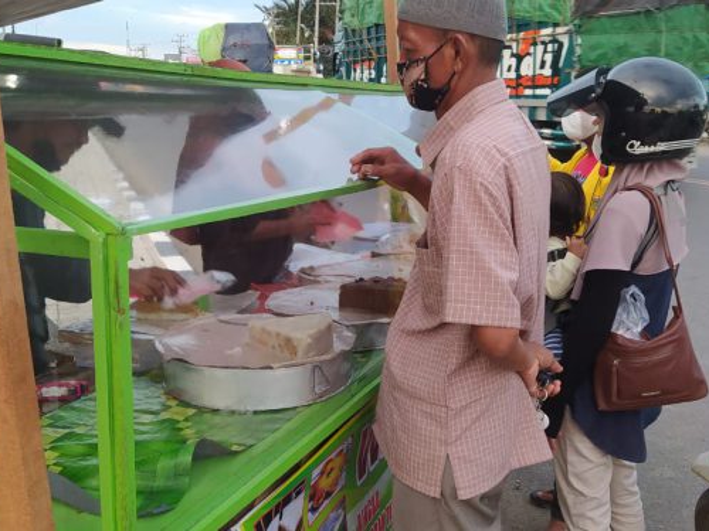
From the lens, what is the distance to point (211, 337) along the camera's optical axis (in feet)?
6.91

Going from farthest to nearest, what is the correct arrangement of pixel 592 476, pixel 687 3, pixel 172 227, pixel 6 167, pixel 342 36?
pixel 342 36
pixel 687 3
pixel 592 476
pixel 172 227
pixel 6 167

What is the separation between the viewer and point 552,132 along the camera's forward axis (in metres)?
9.91

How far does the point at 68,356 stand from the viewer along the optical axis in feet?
7.29

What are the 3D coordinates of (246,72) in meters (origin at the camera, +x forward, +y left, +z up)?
(2.35, 0.34, 0.61)

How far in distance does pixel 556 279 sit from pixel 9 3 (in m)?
1.86

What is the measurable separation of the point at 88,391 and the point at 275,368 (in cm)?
57

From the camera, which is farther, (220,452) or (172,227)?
(220,452)

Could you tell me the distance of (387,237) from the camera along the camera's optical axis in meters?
3.24

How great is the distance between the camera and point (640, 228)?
6.72ft

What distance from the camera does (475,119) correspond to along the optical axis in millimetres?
1518

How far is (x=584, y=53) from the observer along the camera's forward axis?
32.3 ft

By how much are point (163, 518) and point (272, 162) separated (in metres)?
0.86

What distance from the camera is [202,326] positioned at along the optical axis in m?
2.20

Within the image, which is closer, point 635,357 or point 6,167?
point 6,167

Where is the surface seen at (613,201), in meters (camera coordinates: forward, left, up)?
(2.12, -0.76, 0.19)

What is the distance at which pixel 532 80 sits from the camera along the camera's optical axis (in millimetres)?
10570

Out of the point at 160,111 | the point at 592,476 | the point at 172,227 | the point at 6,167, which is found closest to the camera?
the point at 6,167

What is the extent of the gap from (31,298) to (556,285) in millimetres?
1622

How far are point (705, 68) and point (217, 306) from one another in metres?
8.58

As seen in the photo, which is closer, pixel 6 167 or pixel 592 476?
pixel 6 167

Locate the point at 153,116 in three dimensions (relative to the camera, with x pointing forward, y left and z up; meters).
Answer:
(1.81, 0.48, 0.36)

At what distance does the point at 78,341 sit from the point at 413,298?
1094 millimetres
